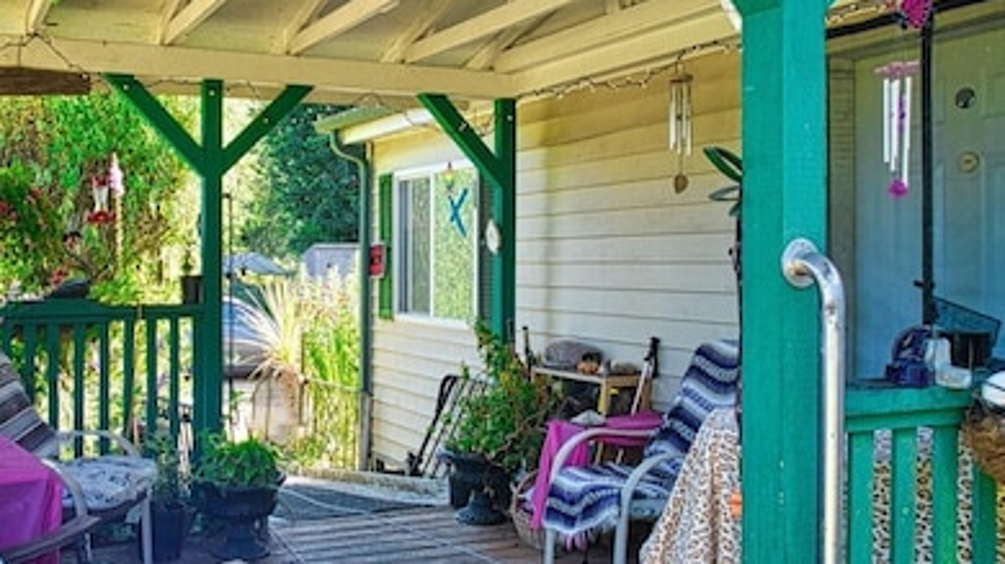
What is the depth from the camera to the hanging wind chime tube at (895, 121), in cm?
279.9
